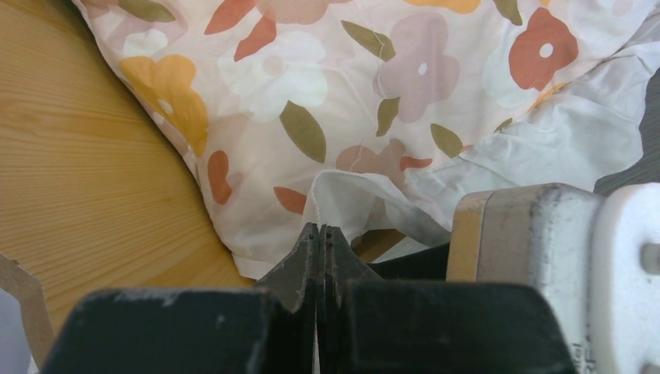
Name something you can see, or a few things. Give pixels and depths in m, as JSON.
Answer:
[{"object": "wooden headboard", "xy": [77, 155], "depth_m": 0.149}]

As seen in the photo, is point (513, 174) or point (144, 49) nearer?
point (144, 49)

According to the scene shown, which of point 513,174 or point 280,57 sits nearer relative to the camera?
point 280,57

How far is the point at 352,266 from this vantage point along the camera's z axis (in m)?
0.093

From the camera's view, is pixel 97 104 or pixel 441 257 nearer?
pixel 441 257

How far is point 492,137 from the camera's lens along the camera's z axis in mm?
240

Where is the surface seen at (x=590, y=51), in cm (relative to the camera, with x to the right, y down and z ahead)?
(18.0, -9.4, 22.9)

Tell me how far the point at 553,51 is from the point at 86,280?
28.6cm

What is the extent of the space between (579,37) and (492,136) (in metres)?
0.086

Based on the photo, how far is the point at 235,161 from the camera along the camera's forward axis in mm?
190

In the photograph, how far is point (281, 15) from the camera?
199 millimetres

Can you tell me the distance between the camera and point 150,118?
24.0cm

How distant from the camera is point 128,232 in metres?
0.145

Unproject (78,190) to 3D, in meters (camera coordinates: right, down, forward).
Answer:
(-0.102, 0.001, 0.136)

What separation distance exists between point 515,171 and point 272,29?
187mm

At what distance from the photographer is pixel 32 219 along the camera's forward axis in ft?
0.362

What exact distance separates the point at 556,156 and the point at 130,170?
0.892 ft

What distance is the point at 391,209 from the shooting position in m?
0.199
